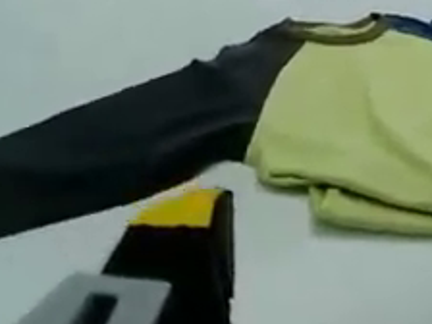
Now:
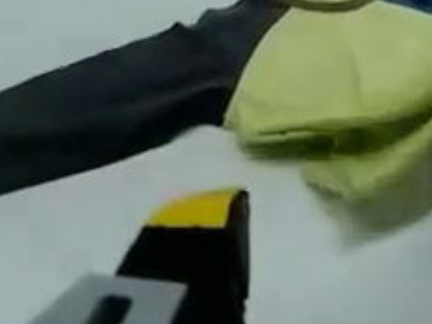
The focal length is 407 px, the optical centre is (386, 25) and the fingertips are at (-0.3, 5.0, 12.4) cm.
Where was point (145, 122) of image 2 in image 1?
[168, 159]
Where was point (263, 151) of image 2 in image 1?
[283, 184]
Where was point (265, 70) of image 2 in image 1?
[283, 104]
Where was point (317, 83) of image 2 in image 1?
[334, 117]
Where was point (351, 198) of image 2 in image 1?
[370, 226]
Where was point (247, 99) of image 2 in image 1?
[268, 134]
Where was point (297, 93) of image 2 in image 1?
[316, 127]
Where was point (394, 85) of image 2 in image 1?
[410, 116]
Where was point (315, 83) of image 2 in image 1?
[332, 117]
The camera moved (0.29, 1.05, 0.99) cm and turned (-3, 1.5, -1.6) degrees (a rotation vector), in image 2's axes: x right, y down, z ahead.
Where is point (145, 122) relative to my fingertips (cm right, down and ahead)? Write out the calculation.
Match in image 1: (168, 159)
Lens distortion: too large to triangulate
Depth ≈ 24.4 cm
Right of the camera ≈ -17.0 cm
Down from the camera ≈ 6.8 cm
From the fingertips = (right, down, depth) − fingertips = (-17.0, 6.8, 24.4) − (-0.3, 5.0, 12.4) = (-16.7, 1.8, 12.0) cm
Between the fingers? no
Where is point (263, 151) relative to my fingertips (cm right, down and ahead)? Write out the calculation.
Match in image 1: (283, 184)
Lens distortion: too large to triangulate
Depth ≈ 26.5 cm
Right of the camera ≈ -8.6 cm
Down from the camera ≈ 8.8 cm
From the fingertips = (right, down, depth) − fingertips = (-8.6, 8.8, 26.5) − (-0.3, 5.0, 12.4) = (-8.3, 3.8, 14.1) cm
Between the fingers? no
